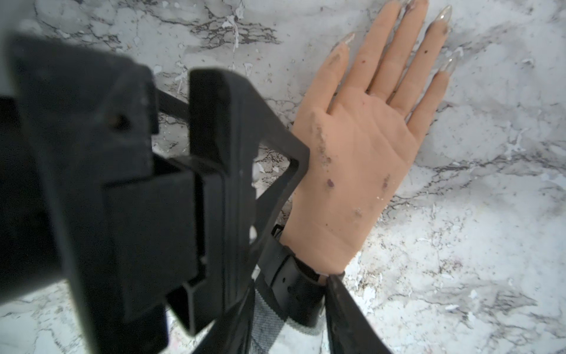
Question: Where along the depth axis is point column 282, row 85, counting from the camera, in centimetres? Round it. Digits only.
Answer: 16

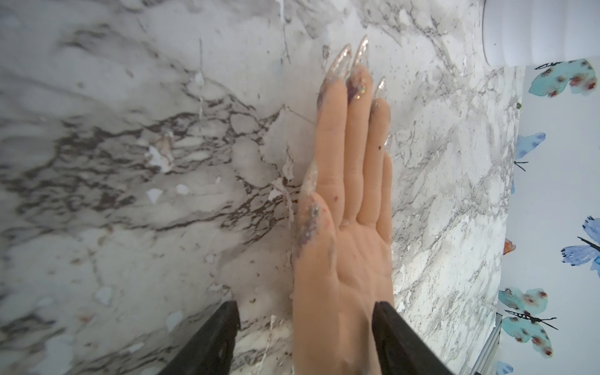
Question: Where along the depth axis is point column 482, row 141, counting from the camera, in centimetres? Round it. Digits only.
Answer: 31

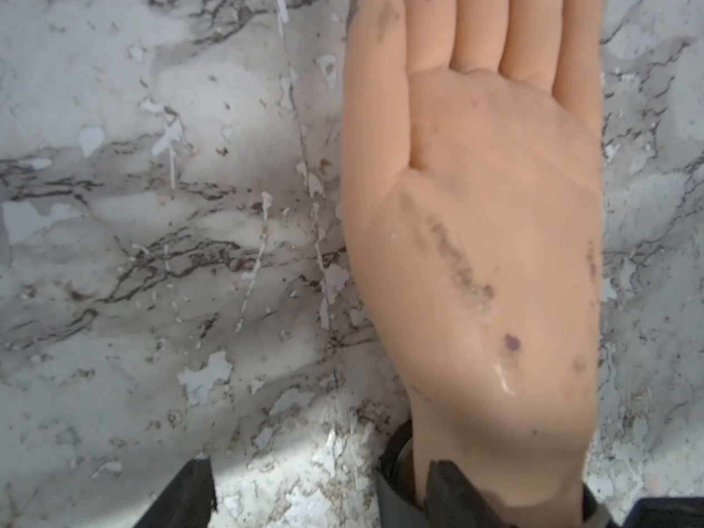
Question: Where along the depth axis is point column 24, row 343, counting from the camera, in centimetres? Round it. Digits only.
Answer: 9

